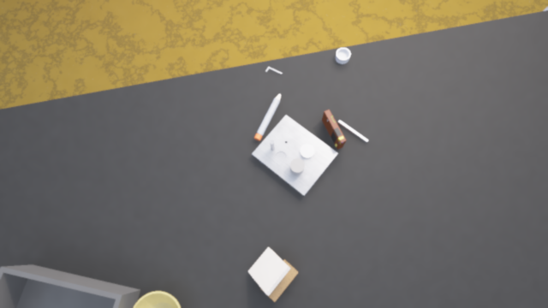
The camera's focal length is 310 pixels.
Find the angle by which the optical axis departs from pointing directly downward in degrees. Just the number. 17
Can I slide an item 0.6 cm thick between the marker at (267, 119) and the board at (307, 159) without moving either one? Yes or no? yes
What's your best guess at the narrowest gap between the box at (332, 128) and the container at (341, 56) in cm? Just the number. 14.8
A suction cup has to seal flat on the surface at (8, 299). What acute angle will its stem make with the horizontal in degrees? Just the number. 0
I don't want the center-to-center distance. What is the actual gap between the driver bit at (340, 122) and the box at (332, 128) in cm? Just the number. 1.7
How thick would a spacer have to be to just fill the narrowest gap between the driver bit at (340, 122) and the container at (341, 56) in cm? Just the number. 14.9
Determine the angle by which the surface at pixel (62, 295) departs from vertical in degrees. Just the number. 90
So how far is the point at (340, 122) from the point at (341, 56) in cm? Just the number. 17.4
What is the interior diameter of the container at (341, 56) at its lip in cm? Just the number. 2.9
